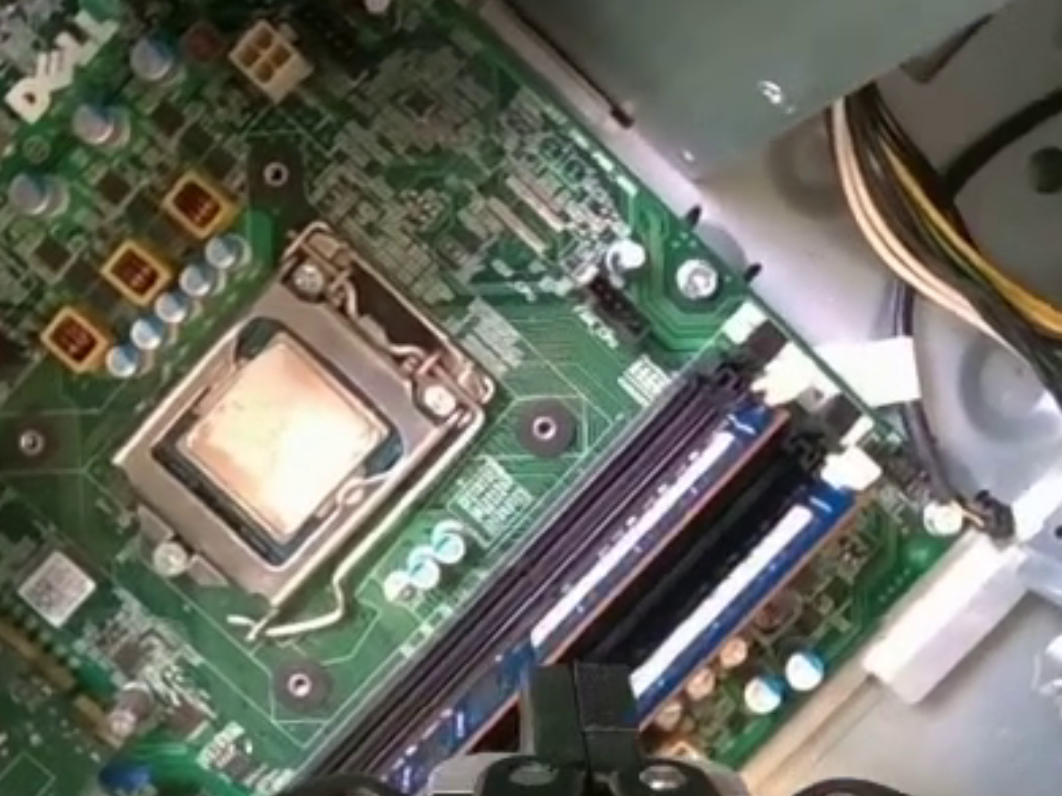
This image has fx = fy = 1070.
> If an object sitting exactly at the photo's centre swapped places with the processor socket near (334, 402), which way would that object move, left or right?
Left.
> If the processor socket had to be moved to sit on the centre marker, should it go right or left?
Right.
